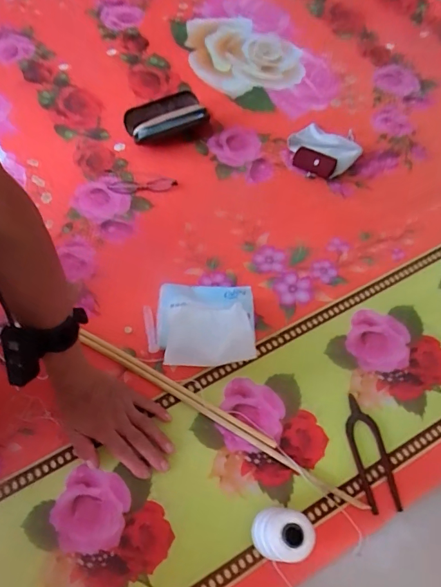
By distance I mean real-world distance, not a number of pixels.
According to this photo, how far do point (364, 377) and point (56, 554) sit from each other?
46.3 cm

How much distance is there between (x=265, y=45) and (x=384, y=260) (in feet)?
1.668

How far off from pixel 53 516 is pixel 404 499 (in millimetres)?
439

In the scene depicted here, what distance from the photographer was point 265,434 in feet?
1.812

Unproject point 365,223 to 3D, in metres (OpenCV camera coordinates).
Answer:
(0.247, -0.117, 0.734)

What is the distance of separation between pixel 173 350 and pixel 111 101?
544 millimetres

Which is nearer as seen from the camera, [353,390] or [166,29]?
[353,390]

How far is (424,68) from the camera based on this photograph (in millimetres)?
915

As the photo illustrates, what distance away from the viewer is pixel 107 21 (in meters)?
0.930

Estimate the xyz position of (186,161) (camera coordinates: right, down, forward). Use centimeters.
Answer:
(-6.1, -23.1, 75.8)

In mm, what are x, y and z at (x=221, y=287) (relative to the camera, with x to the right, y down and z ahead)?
(1, -8, 632)

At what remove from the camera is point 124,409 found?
21.31 inches

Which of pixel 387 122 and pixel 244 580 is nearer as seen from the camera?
pixel 244 580

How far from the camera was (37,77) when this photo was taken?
0.851 m

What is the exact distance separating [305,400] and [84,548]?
33.9 centimetres

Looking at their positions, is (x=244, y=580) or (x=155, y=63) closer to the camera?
(x=244, y=580)

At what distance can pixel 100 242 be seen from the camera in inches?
27.21

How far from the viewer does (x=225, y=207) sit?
73.0cm

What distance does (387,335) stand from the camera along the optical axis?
641mm

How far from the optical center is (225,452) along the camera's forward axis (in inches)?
21.24

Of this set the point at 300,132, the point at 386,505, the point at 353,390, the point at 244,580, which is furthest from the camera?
the point at 300,132

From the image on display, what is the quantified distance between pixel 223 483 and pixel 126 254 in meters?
0.380

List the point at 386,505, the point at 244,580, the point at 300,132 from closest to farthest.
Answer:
the point at 244,580 → the point at 386,505 → the point at 300,132
